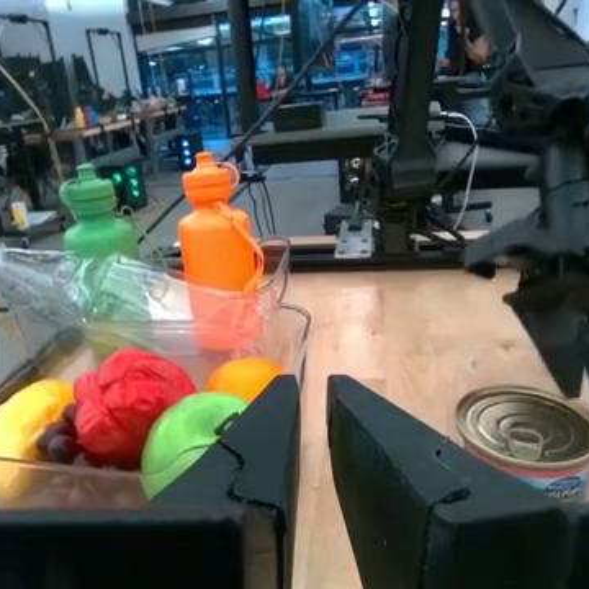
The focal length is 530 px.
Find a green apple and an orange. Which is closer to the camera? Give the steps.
Green apple: pixel (187, 427), depth ≈ 29.5 cm
Orange: pixel (242, 377), depth ≈ 37.4 cm
Comparison: 29.5 < 37.4
Answer: green apple
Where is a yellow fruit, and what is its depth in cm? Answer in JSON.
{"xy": [5, 436], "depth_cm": 37.7}
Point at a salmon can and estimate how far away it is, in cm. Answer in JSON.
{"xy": [529, 432], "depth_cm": 32.4}
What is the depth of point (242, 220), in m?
0.53
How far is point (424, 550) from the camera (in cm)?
6.0
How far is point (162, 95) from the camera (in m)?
5.28
